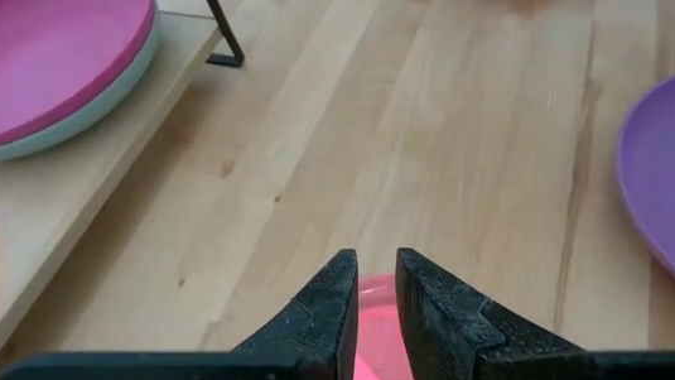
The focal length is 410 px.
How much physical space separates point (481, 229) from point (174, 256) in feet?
0.667

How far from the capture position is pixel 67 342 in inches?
9.93

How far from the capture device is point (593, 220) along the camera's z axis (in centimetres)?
25.1

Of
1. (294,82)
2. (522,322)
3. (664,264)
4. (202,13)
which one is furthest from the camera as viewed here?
(202,13)

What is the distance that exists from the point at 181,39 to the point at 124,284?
0.192 meters

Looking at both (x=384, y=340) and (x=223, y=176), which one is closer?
(x=384, y=340)

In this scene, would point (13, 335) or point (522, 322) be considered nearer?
point (522, 322)

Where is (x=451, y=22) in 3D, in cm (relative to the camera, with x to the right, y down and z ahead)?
(10.1, -14.9, 36.6)

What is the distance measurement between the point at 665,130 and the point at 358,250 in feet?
0.714

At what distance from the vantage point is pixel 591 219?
25.2 cm

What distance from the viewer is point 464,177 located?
0.916 ft

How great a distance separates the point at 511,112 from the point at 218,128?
8.97 inches

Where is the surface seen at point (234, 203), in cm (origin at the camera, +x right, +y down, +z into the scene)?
(-7.4, 1.0, 29.3)

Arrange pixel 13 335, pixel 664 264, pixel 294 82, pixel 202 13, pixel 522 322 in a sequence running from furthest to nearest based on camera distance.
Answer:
pixel 202 13
pixel 294 82
pixel 13 335
pixel 664 264
pixel 522 322

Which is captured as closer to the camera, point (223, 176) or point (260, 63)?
point (223, 176)

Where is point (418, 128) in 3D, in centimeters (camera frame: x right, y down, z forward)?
(6.0, -4.6, 30.7)

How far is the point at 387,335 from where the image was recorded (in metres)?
0.231

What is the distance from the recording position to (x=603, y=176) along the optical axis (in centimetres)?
26.6

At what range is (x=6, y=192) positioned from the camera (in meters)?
0.266

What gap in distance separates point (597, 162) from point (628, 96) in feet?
0.224

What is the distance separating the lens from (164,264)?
274 mm

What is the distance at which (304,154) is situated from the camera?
30.8 cm

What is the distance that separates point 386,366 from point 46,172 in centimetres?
25.2
